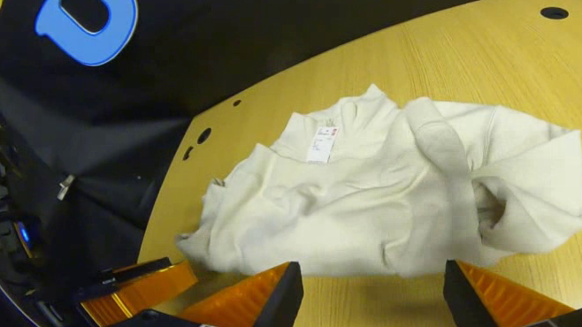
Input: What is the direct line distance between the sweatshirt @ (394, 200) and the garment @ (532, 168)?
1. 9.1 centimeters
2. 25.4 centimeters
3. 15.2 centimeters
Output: 3
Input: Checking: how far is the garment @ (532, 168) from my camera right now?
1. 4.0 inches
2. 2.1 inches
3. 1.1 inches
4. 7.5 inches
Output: 4
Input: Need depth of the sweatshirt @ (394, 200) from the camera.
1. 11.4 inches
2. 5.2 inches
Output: 1
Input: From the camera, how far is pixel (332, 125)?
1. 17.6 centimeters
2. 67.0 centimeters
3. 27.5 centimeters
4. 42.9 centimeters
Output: 4
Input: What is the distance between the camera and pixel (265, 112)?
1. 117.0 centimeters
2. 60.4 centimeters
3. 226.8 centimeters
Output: 2
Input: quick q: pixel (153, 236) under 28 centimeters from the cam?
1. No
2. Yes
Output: 1
